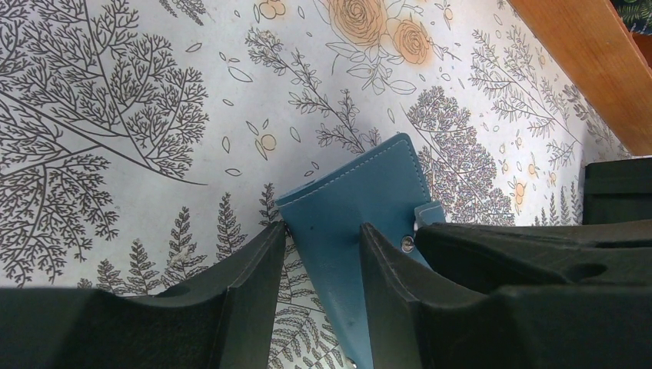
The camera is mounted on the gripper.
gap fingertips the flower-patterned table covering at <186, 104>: 78 millimetres
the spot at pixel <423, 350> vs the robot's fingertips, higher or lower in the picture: lower
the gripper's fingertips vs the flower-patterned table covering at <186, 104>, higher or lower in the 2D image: lower
